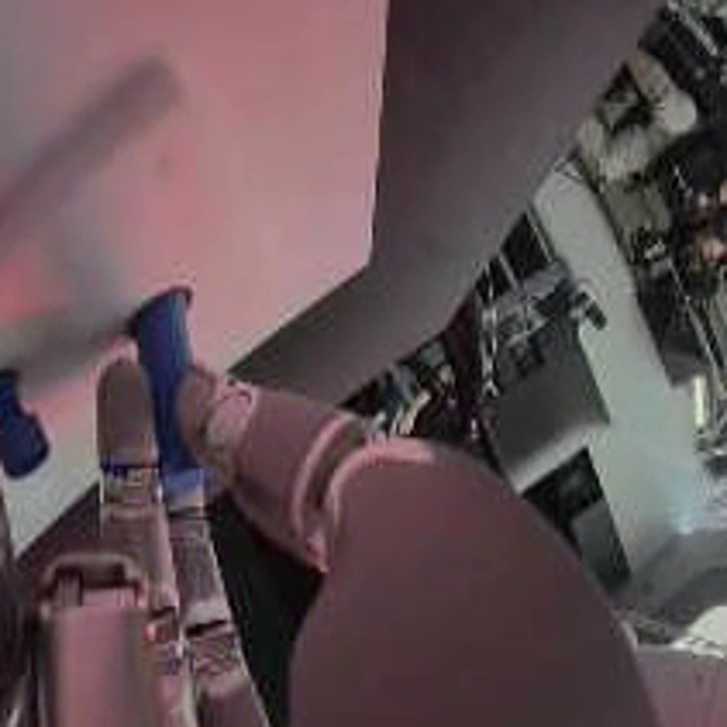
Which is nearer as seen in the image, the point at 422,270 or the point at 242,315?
the point at 242,315

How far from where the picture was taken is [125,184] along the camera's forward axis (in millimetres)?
92

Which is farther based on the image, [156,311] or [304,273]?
[304,273]

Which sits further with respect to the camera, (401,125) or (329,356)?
(329,356)

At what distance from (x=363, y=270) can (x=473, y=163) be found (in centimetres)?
7.6

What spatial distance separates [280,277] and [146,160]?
98 millimetres

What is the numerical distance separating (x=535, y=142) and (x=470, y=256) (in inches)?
6.02

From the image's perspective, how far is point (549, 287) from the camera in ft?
5.045

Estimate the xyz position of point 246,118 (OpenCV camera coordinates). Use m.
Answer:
(-0.026, -0.048, 0.107)

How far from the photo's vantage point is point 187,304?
0.144 m

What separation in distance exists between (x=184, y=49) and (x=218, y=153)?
0.029 meters

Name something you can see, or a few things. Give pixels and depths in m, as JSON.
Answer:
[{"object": "blue peg", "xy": [167, 363], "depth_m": 0.120}]

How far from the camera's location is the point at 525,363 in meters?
1.680

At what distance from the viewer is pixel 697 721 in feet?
1.058

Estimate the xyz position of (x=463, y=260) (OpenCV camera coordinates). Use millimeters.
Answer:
(85, -73, 404)

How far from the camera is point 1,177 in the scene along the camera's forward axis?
0.066m

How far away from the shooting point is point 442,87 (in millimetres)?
159

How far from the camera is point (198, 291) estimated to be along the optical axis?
0.149 meters
